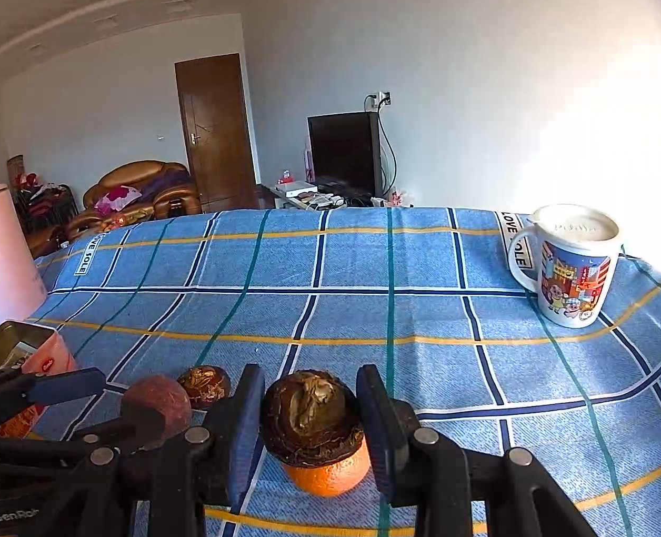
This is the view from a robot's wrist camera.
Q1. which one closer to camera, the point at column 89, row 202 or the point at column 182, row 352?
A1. the point at column 182, row 352

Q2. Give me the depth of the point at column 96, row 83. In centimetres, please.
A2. around 278.7 cm

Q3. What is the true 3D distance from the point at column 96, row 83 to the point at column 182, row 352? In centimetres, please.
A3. around 449.7 cm

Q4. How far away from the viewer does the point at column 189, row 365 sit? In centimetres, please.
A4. around 24.5 cm

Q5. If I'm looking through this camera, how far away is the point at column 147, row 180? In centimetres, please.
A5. around 316.5 cm

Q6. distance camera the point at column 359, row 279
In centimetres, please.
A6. around 33.8 cm

